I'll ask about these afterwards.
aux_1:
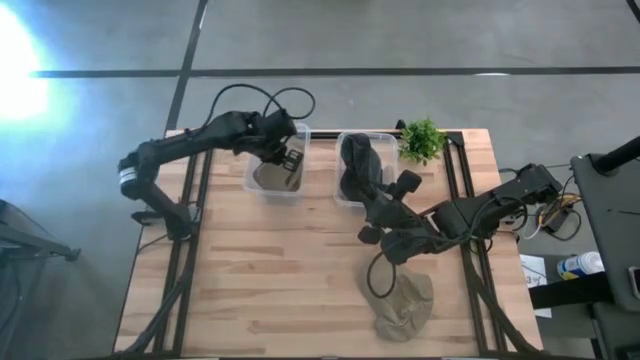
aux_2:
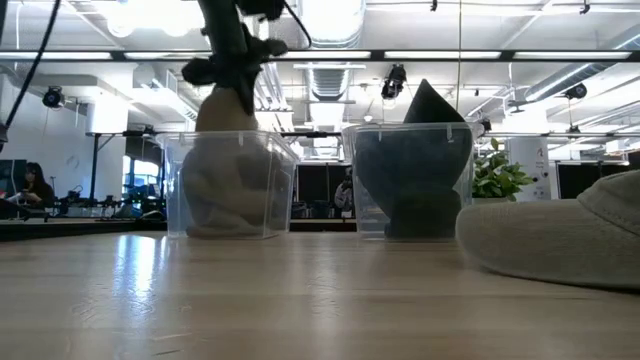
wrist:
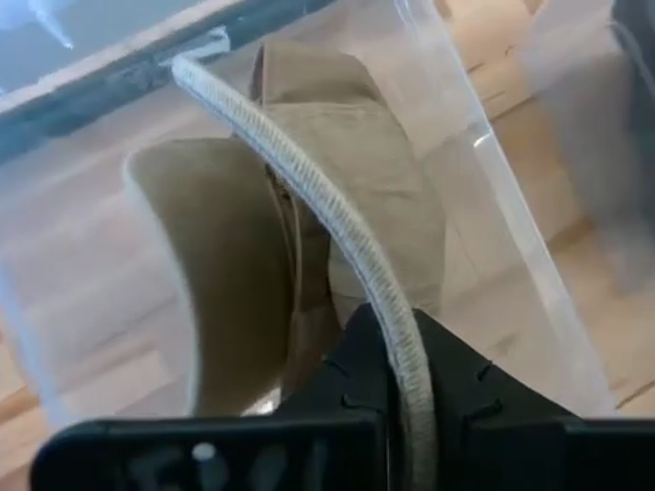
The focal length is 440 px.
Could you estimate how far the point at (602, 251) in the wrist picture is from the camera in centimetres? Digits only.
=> 32.1
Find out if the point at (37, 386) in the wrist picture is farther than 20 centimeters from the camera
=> yes
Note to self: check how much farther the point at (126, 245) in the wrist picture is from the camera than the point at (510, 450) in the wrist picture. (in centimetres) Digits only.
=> 27.0
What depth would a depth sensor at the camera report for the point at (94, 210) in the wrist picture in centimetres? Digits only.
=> 31.9
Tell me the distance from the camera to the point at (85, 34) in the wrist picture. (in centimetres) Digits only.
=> 32.3
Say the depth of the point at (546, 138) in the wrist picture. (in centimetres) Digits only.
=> 32.9
